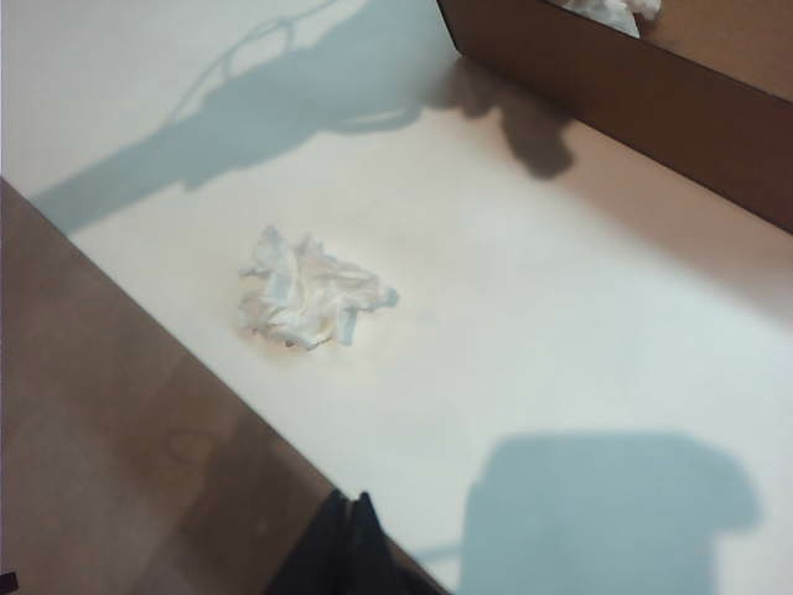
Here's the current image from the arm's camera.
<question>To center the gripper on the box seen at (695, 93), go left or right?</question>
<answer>Right</answer>
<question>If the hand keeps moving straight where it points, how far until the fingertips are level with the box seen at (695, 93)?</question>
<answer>About 12.9 centimetres</answer>
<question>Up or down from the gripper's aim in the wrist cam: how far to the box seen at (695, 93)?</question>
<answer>Up 4.2 centimetres</answer>
